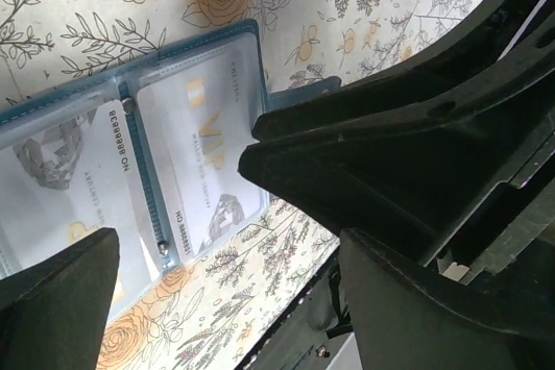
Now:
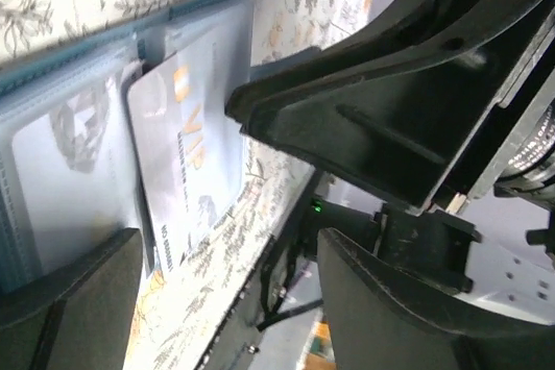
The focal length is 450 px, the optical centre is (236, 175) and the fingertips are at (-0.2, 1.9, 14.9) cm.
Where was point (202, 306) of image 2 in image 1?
[239, 312]
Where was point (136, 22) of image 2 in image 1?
[93, 77]
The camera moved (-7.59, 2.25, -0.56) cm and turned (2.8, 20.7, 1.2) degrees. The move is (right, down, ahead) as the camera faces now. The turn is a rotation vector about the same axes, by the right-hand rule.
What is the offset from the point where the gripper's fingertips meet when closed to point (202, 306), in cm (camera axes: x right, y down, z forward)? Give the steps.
In image 1: (239, 312)
Lens distortion: small
Without the rotation = (239, 312) rotated by (-2.8, -20.7, -1.2) degrees = (71, 348)
Shift in x = 71 - 202 = -131 px
Pixels from centre = 71 - 236 = -165 px
Depth = (focal length * move right - pixels from centre * move ahead) / shift = (450 * (-7.59) - (-165) * (-0.56)) / (-131) = (-3415.5 - 92.4) / (-131) = -3507.9 / (-131) = 26.8 cm
Right of the camera = (x - centre x) * depth / focal length = (202 - 236) * 26.8 / 450 = -2.0 cm
Down from the camera = (y - centre y) * depth / focal length = (306 - 175) * 26.8 / 450 = 7.8 cm
Offset = (right, down, depth) - fingertips = (-2.0, 7.8, 26.8) - (-0.2, 1.9, 14.9) = (-1.8, 5.9, 11.9) cm
Would the fingertips close on that exact spot? no
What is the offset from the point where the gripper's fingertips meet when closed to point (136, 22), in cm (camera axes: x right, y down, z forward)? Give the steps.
In image 1: (93, 77)
Lens distortion: small
Without the rotation = (93, 77) rotated by (-2.8, -20.7, -1.2) degrees = (-119, 87)
Shift in x = -119 - 136 = -255 px
Pixels from centre = -119 - 236 = -355 px
Depth = (focal length * move right - pixels from centre * move ahead) / shift = (450 * (-7.59) - (-355) * (-0.56)) / (-255) = (-3415.5 - 198.8) / (-255) = -3614.3 / (-255) = 14.2 cm
Right of the camera = (x - centre x) * depth / focal length = (136 - 236) * 14.2 / 450 = -3.2 cm
Down from the camera = (y - centre y) * depth / focal length = (22 - 175) * 14.2 / 450 = -4.8 cm
Offset = (right, down, depth) - fingertips = (-3.2, -4.8, 14.2) - (-0.2, 1.9, 14.9) = (-3.0, -6.7, -0.7) cm
Would the fingertips close on that exact spot? no
